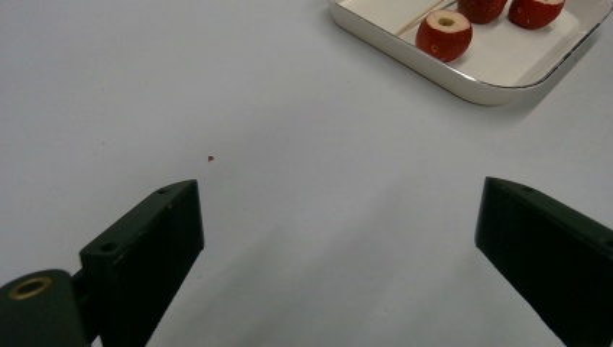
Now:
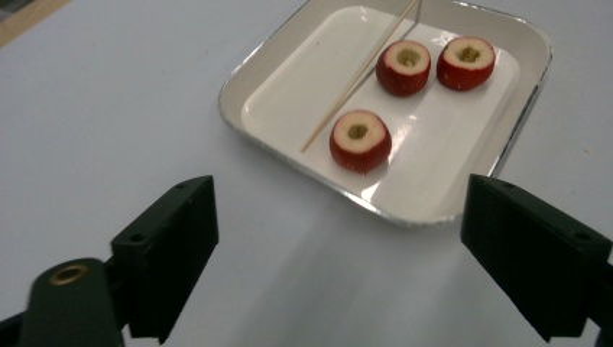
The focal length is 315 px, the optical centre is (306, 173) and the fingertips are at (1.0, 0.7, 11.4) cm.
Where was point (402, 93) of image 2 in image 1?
[479, 18]
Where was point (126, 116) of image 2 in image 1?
out of view
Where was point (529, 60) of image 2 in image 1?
[589, 16]
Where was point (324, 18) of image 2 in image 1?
out of view
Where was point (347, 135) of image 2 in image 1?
[437, 22]
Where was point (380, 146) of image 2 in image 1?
[465, 33]
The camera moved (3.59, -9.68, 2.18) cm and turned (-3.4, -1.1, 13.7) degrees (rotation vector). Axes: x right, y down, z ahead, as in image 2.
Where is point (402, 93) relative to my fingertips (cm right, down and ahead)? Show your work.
Same point in image 1: (479, 18)
Lens distortion: small
Corrected for the turn = (479, 18) rotated by (3.4, 1.1, -13.7) degrees = (447, -47)
Shift in y = -47 - 93 = -140 px
Pixels from centre = -47 - 173 = -220 px
Depth = (focal length * move down - pixels from centre * move ahead) / shift = (315 * (-9.68) - (-220) * 2.18) / (-140) = (-3049.2 - (-479.6)) / (-140) = -2569.6 / (-140) = 18.4 cm
Right of the camera = (x - centre x) * depth / focal length = (402 - 306) * 18.4 / 315 = 5.6 cm
Down from the camera = (y - centre y) * depth / focal length = (93 - 173) * 18.4 / 315 = -4.7 cm
From the fingertips = (right, down, depth) - fingertips = (5.6, -4.7, 18.4) - (1.0, 0.7, 11.4) = (4.6, -5.4, 7.0) cm
Would closing now pinch that exact spot? no
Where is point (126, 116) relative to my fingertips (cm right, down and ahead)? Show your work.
Same point in image 1: out of view, so can't triangulate
Depth: about 21.0 cm
Right of the camera = (x - centre x) * depth / focal length = (126 - 306) * 21.0 / 315 = -12.0 cm
Down from the camera = (y - centre y) * depth / focal length = (116 - 173) * 21.0 / 315 = -3.8 cm
From the fingertips = (right, down, depth) - fingertips = (-12.0, -3.8, 21.0) - (1.0, 0.7, 11.4) = (-13.0, -4.5, 9.6) cm
Would closing now pinch that exact spot? no
